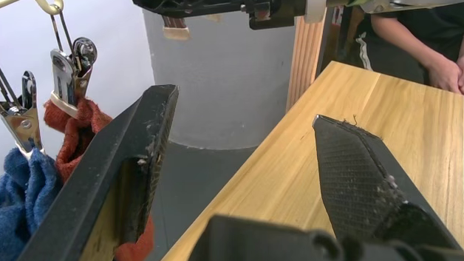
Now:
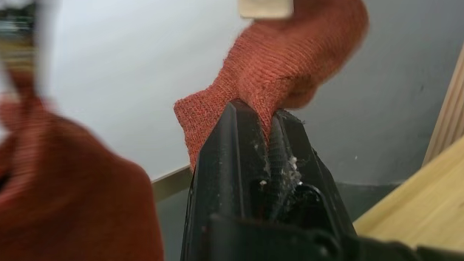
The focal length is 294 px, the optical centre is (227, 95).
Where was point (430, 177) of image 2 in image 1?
[284, 126]
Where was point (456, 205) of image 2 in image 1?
[298, 139]
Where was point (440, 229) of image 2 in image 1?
[291, 154]
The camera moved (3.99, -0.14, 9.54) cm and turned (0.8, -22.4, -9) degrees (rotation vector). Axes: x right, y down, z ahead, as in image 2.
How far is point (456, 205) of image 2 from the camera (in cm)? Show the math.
Same point in image 1: (298, 139)
Lens distortion: too large to triangulate
Estimated depth ≈ 25.3 cm
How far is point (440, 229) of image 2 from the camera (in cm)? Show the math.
Same point in image 1: (291, 154)
Lens distortion: too large to triangulate
Estimated depth ≈ 23.9 cm
